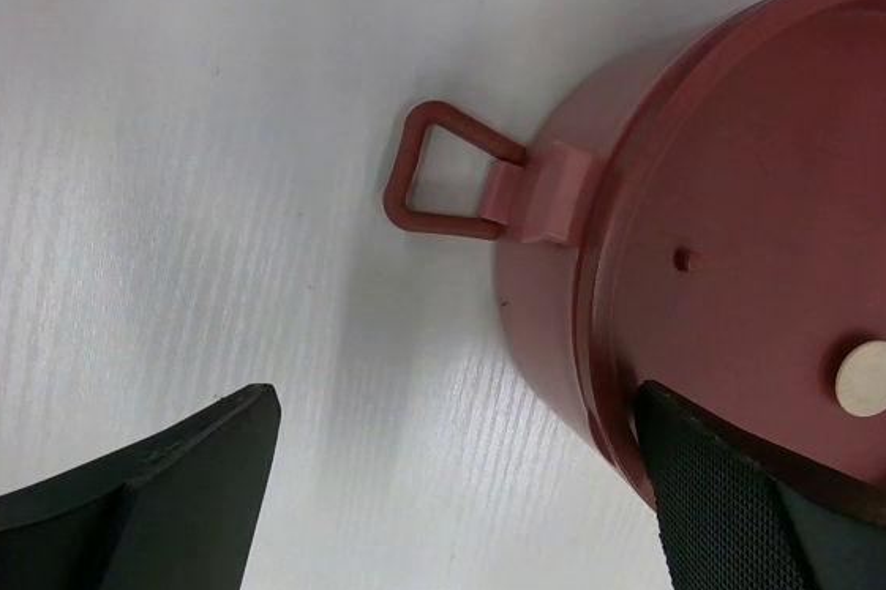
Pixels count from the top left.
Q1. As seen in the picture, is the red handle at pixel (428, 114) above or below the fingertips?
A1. above

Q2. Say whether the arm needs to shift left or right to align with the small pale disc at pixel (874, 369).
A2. right

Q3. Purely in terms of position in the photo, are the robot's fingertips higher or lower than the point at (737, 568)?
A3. higher

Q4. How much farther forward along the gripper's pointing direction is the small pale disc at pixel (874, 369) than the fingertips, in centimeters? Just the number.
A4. 1.2

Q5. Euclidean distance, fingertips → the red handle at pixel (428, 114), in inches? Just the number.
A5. 3.4

